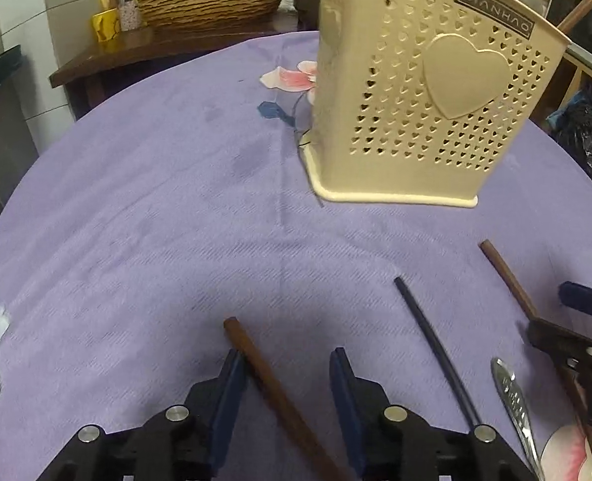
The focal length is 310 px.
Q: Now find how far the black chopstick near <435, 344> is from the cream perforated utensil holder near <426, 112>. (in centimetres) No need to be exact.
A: 12 centimetres
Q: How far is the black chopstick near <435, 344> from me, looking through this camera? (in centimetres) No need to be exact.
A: 13 centimetres
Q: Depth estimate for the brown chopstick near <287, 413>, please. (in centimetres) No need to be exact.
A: 11 centimetres
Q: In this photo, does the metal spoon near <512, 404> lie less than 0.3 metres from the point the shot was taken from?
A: yes
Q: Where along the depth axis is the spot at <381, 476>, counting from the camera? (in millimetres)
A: 59 millimetres
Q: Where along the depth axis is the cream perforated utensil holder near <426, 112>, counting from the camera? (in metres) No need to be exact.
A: 0.14 metres
